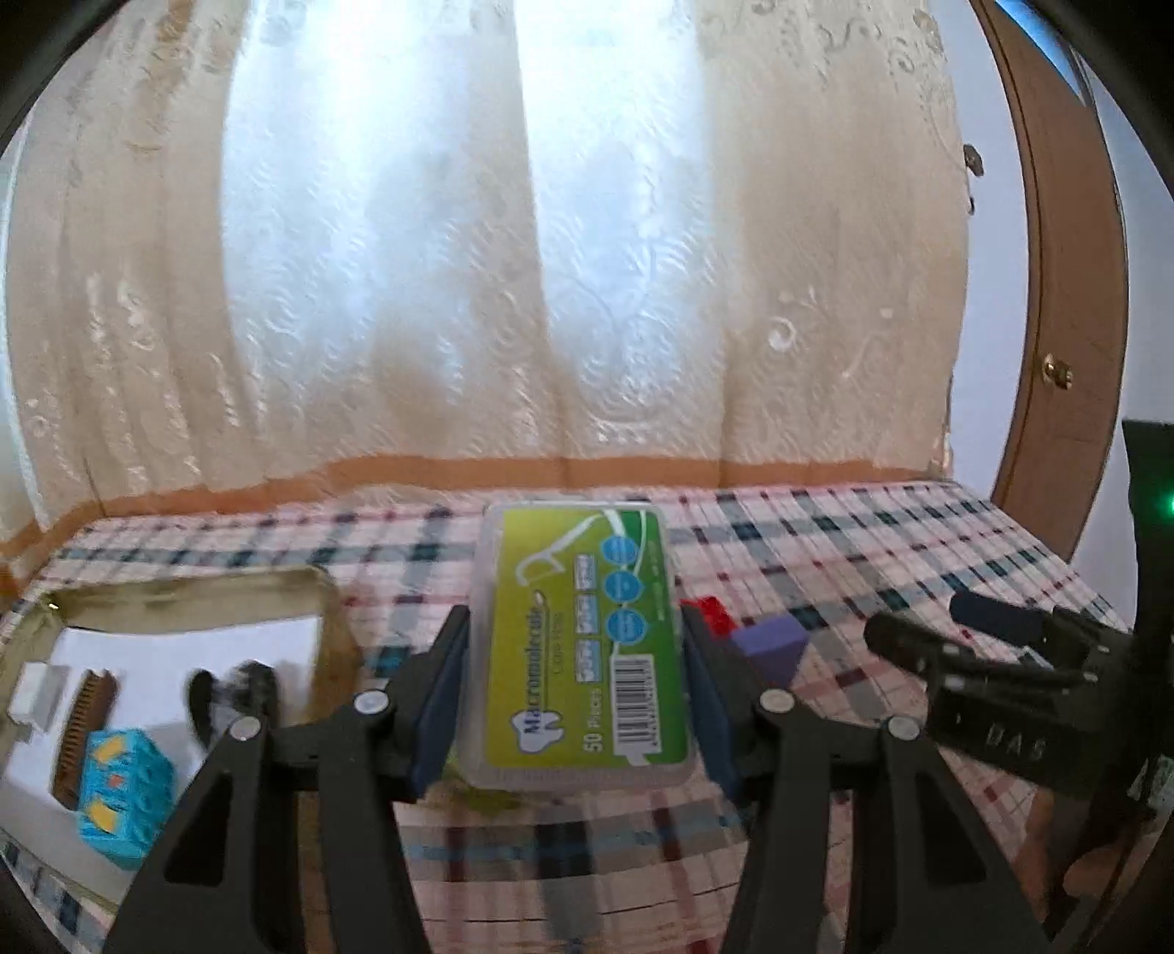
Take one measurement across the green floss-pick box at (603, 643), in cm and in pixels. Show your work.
Actual span: about 4.9 cm
Opposite edges: (469, 649), (679, 641)
Span in pixels = sqrt((679 - 469)^2 + (649 - 641)^2) = 210 px
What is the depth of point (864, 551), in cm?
31.8
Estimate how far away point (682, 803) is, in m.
0.15
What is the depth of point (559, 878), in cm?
12.4
